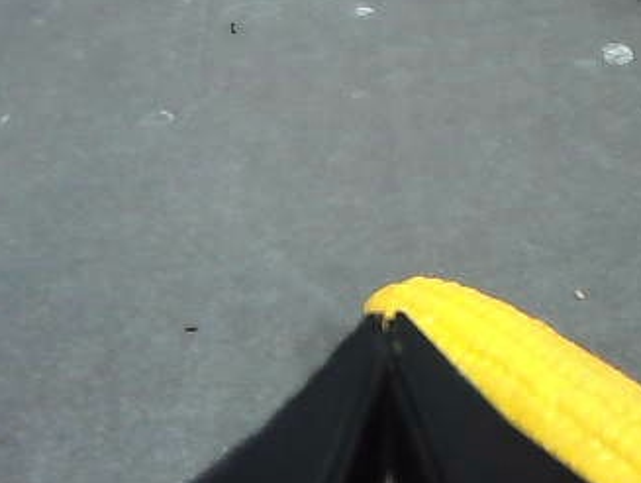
> Does the corn cob at (587, 403) sit beyond the 16 inches mark from the camera?
no
> Depth estimate for the table at (138, 201), please. (Unit: inches) Number only.
14.7
> Which one is farther, camera-wise: the surface at (130, 417) or the surface at (453, 220)?
surface at (453, 220)
> Compute the norm of the vector from the surface at (130, 417) to the corn cob at (587, 403). (Unit: inches) Number only.
5.5
> I need to know which of the surface at (379, 423) and the surface at (267, 252) is farther from the camera.
surface at (267, 252)
> What's the distance from my viewpoint to the surface at (75, 464) (inches)? Number only.
10.7
